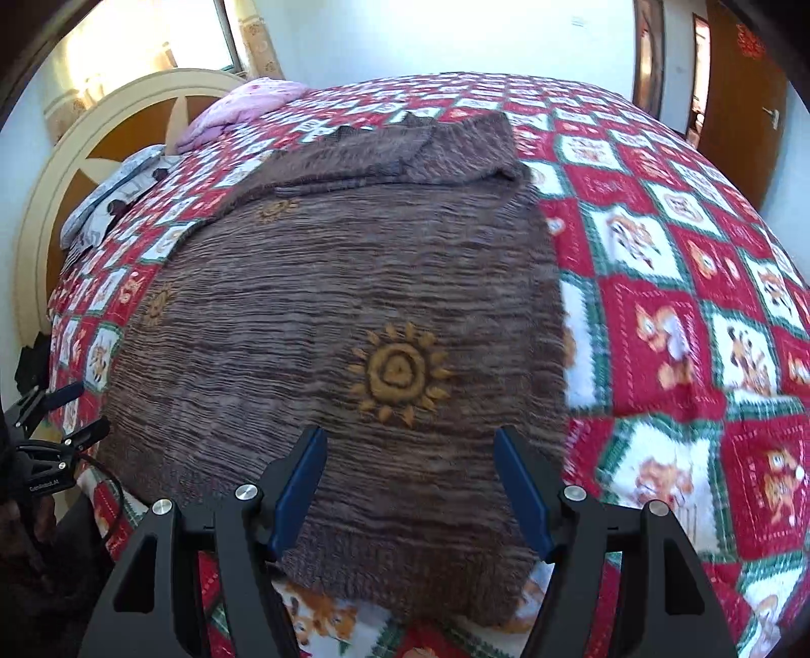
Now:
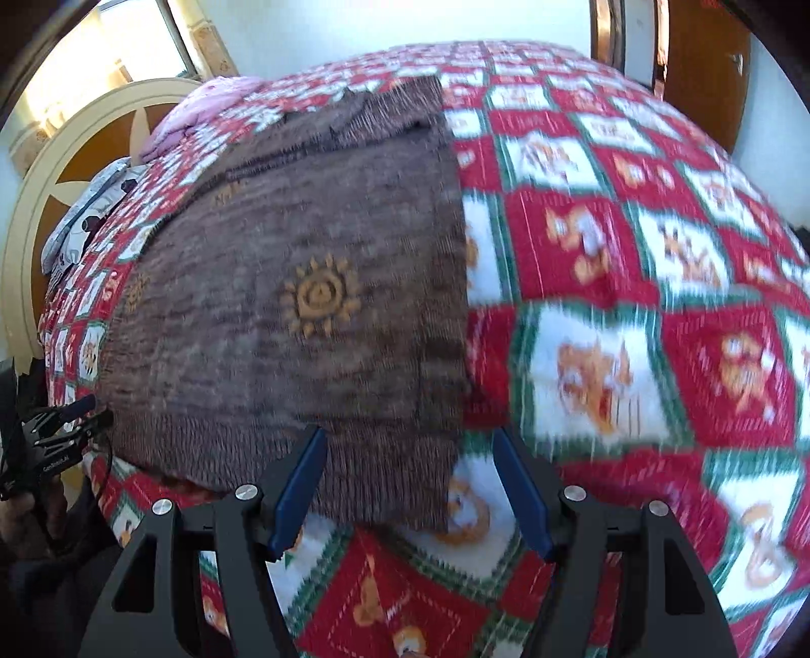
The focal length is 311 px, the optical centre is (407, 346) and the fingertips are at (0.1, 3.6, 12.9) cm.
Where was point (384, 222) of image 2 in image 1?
[473, 292]
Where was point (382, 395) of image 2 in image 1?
[471, 503]
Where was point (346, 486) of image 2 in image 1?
[416, 585]
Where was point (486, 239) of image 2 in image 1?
[581, 330]
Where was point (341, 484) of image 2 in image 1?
[411, 582]
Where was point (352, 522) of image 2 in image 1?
[413, 614]
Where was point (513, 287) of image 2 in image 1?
[606, 391]
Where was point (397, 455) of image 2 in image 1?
[479, 562]
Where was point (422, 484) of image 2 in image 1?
[498, 587]
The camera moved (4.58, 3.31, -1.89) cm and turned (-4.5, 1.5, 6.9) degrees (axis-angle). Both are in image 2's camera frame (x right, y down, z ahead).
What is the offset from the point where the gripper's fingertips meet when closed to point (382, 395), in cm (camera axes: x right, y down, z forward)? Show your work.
Match in image 1: (471, 503)
Lens distortion: significant, but it mostly cancels in the depth
With the camera's turn undone = (471, 503) rotated by (4.5, -1.5, -6.9) degrees = (477, 465)
Disparity in x = 477 − 382 = 95 px
Pixels from centre = 477 − 407 = 70 px
Depth = (focal length × move right − pixels from centre × move ahead) ÷ disparity = (311 × 4.58 − 70 × (-1.89)) ÷ 95 = (1424.38 − (-132.3)) ÷ 95 = 1556.68 ÷ 95 = 16.4 cm
Right of the camera = (x − centre x) × depth ÷ focal length = (382 − 407) × 16.4 ÷ 311 = -1.3 cm
Down from the camera = (y − centre y) × depth ÷ focal length = (395 − 346) × 16.4 ÷ 311 = 2.6 cm
From the fingertips = (right, down, depth) − fingertips = (-1.3, 2.6, 16.4) − (0.1, 3.6, 12.9) = (-1.4, -1.0, 3.5) cm
Would closing now pinch that exact spot? no
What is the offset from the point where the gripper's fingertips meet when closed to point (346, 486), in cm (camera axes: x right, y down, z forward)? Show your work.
Match in image 1: (416, 585)
Lens distortion: too large to triangulate
Estimated depth ≈ 14.7 cm
Right of the camera ≈ -3.2 cm
Down from the camera ≈ 7.3 cm
From the fingertips = (right, down, depth) − fingertips = (-3.2, 7.3, 14.7) − (0.1, 3.6, 12.9) = (-3.3, 3.7, 1.8) cm
Would closing now pinch that exact spot? no
